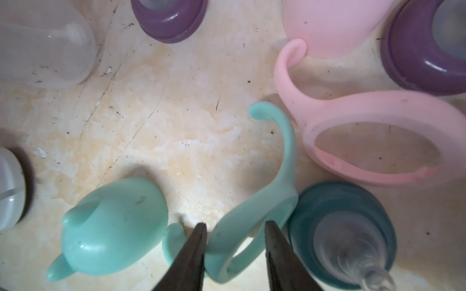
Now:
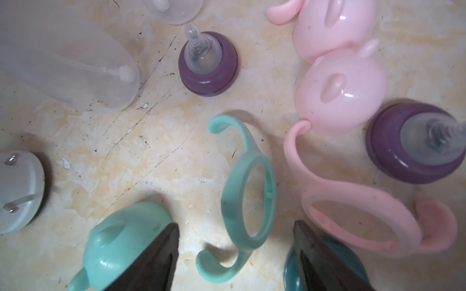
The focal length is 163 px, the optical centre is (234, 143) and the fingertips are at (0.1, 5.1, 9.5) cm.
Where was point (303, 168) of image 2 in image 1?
[299, 94]
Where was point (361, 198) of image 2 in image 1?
[384, 108]
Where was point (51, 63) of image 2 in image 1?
out of view
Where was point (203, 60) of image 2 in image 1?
out of view
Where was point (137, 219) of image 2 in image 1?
[114, 194]
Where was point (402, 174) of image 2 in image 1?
[437, 84]
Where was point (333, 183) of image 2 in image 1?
[341, 100]
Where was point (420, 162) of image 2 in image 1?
[464, 60]
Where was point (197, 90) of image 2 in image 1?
[162, 34]
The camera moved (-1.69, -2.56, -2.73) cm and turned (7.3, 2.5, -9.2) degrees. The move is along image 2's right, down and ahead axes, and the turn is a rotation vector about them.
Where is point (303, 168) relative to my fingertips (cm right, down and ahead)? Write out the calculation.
Match in image 1: (299, 94)
Lens distortion: small, but non-square pixels can throw off triangulation
Depth ≈ 12.7 cm
Right of the camera = (x - centre x) × depth / focal length = (303 - 234) × 12.7 / 163 = 5.4 cm
Down from the camera = (y - centre y) × depth / focal length = (168 - 143) × 12.7 / 163 = 1.9 cm
Offset = (right, down, depth) - fingertips = (5.4, 1.9, 12.7) - (0.1, 5.1, 9.5) = (5.3, -3.2, 3.2) cm
Would closing now pinch that exact spot? no
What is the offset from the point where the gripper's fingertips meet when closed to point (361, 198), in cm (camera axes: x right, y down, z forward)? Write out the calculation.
Match in image 1: (384, 108)
Lens distortion: small, but non-square pixels can throw off triangulation
Depth ≈ 9.7 cm
Right of the camera ≈ 7.5 cm
Down from the camera ≈ 3.1 cm
Offset = (right, down, depth) - fingertips = (7.5, 3.1, 9.7) - (0.1, 5.1, 9.5) = (7.4, -2.0, 0.2) cm
Would closing now pinch that exact spot? no
